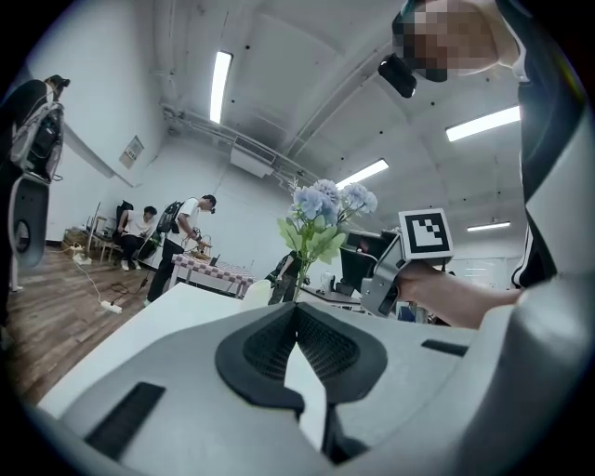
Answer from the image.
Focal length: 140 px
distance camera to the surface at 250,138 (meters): 2.27
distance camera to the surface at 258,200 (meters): 3.45
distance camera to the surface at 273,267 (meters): 3.53
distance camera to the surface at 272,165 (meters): 3.13
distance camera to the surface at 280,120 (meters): 2.28
